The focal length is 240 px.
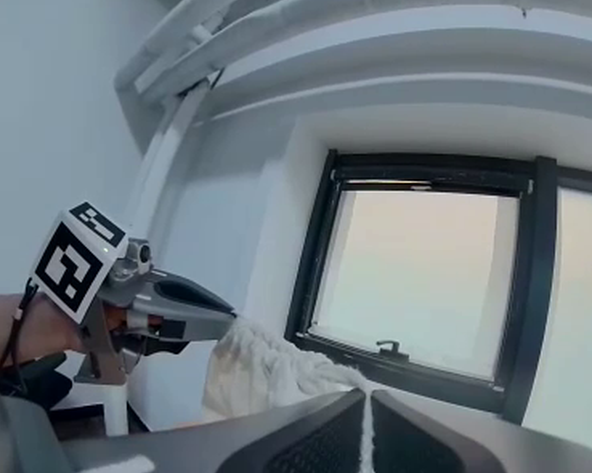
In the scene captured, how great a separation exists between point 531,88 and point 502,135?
0.180 metres

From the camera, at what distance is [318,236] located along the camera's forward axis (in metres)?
1.079

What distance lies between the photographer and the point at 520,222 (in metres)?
0.616

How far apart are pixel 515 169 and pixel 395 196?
1.621 feet

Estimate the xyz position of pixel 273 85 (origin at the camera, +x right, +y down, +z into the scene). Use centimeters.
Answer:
(-13.9, -71.7, 115.0)

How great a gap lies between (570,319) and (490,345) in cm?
30.7

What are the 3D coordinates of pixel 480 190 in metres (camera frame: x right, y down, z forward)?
(0.650, -0.199, 0.725)

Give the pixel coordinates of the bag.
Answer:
(268, 366)

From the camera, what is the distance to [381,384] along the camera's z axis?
2.466 feet

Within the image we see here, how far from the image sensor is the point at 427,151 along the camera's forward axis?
0.882 meters

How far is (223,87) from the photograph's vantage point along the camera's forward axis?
4.113ft

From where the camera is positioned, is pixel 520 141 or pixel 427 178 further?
pixel 427 178

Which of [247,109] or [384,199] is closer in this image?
[384,199]

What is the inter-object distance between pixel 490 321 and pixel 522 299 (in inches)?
5.62

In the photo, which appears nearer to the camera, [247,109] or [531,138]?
[531,138]

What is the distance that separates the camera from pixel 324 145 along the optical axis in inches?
43.81

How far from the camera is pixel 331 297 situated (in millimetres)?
1029

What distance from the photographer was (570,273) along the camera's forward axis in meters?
0.477
